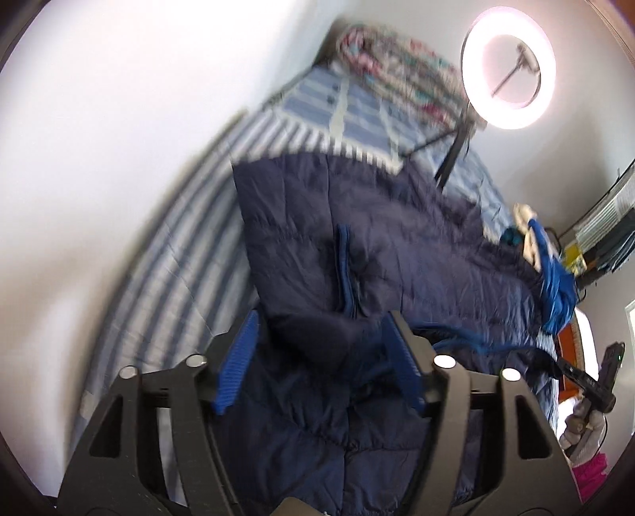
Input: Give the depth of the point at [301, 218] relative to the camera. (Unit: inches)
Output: 9.4in, roughly.
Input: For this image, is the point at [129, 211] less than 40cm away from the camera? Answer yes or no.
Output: yes
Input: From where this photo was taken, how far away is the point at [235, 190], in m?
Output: 0.246m from the camera.
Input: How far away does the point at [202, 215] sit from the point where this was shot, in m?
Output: I'd say 0.215m.
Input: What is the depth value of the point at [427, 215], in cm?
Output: The camera is 37.2cm from the point at [427, 215].
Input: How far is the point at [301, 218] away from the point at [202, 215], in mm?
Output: The distance is about 97mm.
